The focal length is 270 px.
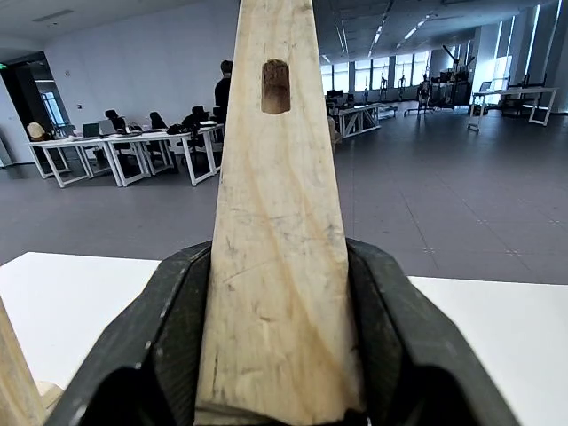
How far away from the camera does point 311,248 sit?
7.9cm

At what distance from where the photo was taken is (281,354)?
6.7 centimetres

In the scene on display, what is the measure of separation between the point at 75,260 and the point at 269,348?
742mm

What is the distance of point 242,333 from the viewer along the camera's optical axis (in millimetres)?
70

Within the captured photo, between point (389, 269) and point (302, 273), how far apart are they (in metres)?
0.023

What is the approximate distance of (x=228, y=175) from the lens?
92mm

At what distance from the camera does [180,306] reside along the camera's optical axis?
0.209ft

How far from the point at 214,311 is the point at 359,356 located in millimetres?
40

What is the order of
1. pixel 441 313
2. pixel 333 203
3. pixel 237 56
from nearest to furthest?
pixel 441 313 < pixel 333 203 < pixel 237 56

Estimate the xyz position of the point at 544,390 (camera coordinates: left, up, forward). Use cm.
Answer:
(-27.7, -16.8, 27.6)

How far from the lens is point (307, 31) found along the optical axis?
0.371 ft

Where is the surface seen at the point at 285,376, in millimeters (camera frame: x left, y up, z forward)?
(-1, -36, 65)

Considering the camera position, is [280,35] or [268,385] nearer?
[268,385]

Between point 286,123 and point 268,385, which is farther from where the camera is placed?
point 286,123

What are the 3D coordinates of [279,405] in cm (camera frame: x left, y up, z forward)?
(0.1, -4.1, 6.3)

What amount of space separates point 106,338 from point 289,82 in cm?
10.1

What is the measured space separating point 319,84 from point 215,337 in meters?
0.095

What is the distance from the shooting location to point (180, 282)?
6.7 centimetres

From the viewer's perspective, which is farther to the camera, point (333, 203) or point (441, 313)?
point (333, 203)

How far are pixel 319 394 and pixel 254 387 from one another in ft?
0.052

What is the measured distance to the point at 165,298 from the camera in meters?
0.062

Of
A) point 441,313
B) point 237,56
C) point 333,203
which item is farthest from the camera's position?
point 237,56

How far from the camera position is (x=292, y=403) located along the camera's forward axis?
0.063 m
